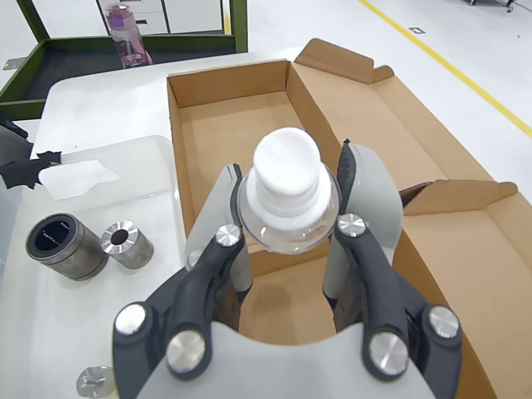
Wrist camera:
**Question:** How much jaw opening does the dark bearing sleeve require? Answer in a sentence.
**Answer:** That'd be about 5.5 cm.

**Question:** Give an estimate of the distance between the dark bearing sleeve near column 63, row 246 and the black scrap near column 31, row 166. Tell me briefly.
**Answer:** Around 10.0 cm.

